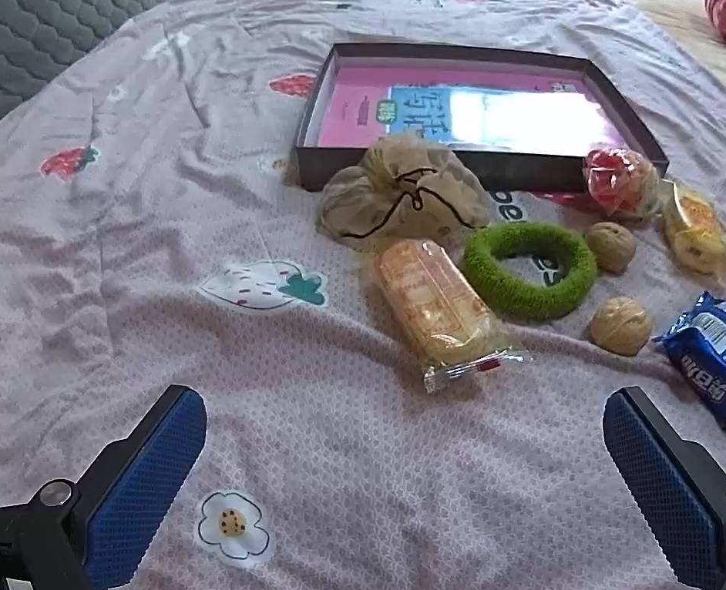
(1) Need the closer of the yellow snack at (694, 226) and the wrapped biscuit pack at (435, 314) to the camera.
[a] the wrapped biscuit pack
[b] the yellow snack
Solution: [a] the wrapped biscuit pack
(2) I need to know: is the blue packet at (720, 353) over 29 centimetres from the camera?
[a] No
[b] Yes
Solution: [a] No
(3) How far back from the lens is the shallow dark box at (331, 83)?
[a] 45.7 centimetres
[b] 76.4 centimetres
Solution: [a] 45.7 centimetres
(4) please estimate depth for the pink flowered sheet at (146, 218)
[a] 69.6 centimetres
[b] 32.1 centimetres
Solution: [b] 32.1 centimetres
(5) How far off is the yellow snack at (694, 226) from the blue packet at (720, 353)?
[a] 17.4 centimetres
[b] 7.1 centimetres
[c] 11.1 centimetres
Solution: [c] 11.1 centimetres
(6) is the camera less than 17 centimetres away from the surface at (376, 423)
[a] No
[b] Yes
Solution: [a] No
